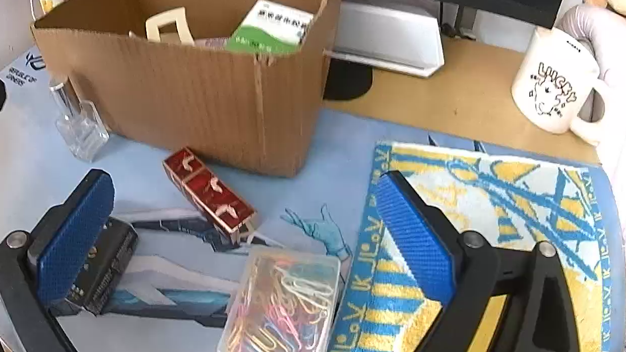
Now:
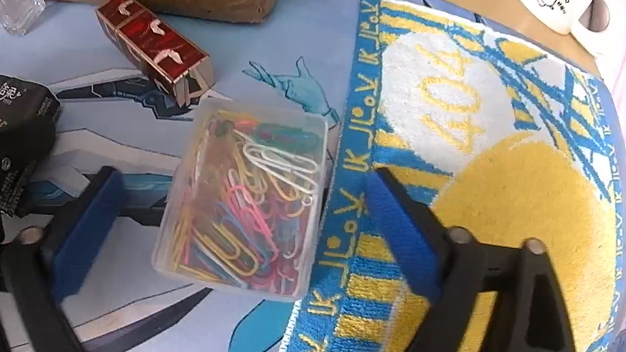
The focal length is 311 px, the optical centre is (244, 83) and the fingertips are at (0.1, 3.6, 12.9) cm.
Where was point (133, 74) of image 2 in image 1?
[193, 214]
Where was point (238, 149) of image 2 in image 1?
[278, 280]
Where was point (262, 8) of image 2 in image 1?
[296, 167]
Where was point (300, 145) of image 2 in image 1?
[320, 274]
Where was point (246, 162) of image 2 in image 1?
[283, 289]
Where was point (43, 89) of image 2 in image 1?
[125, 225]
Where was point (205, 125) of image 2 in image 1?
[254, 263]
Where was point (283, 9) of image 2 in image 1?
[311, 163]
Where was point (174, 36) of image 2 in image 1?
[229, 193]
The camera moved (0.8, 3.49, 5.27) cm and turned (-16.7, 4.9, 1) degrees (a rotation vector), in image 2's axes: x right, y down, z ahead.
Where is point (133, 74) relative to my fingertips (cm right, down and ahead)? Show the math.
Match in image 1: (193, 214)
Lens distortion: too large to triangulate
Depth ≈ 15.5 cm
Right of the camera ≈ -5.8 cm
Down from the camera ≈ -0.5 cm
From the fingertips = (right, down, depth) - fingertips = (-5.8, -0.5, 15.5) - (0.1, 3.6, 12.9) = (-5.9, -4.1, 2.6) cm
Would the fingertips close on that exact spot? no
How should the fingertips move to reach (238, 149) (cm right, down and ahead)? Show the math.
Match in image 1: (278, 280)
Lens distortion: too large to triangulate
Depth ≈ 11.1 cm
Right of the camera = (x - centre x) · depth / focal length = (238 - 244) · 11.1 / 311 = -0.2 cm
Down from the camera = (y - centre y) · depth / focal length = (149 - 83) · 11.1 / 311 = 2.4 cm
From the fingertips = (right, down, depth) - fingertips = (-0.2, 2.4, 11.1) - (0.1, 3.6, 12.9) = (-0.3, -1.2, -1.8) cm
Would the fingertips close on that exact spot? maybe
